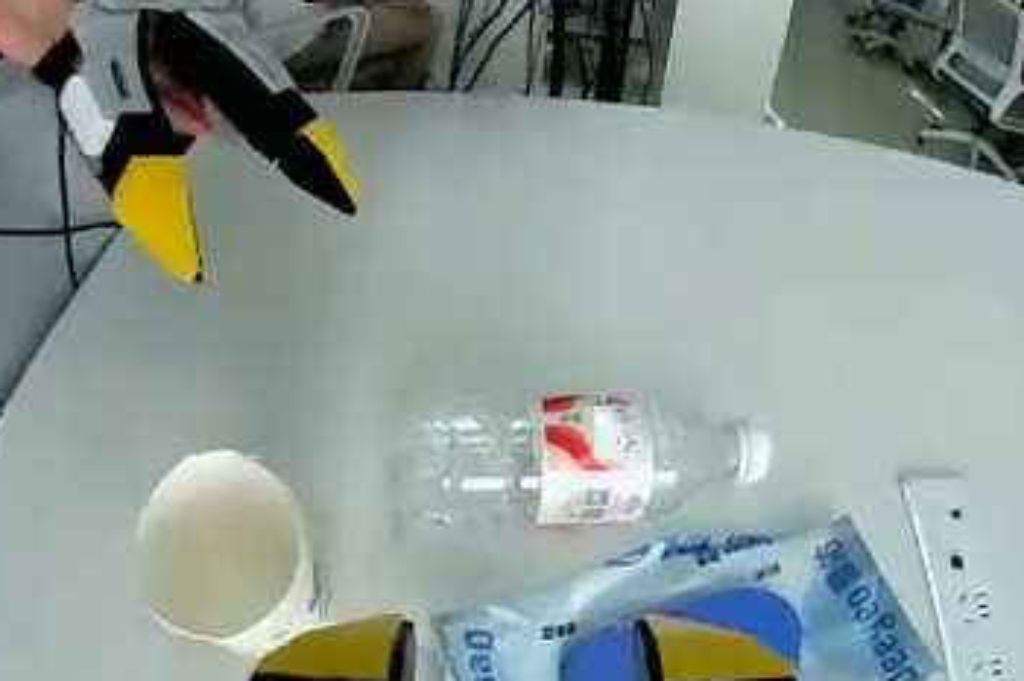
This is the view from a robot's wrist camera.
- If the picture were gradually cropped from its right side, which of the paper cup or the white power strip would survive longer?
A. the white power strip B. the paper cup
- B
- Which direction, right or left, should a viewer glance to move from the bottle at [566, 460] over to the white power strip in this picture?
A. left B. right
- B
- If the photo were read like a map with north at the top, which of the bottle at [566, 460] or the paper cup would be further north?
A. the bottle B. the paper cup
- A
- If the bottle at [566, 460] and the paper cup traded places, would the paper cup then be on the left or right of the bottle at [566, 460] in the photo?
A. right B. left
- A
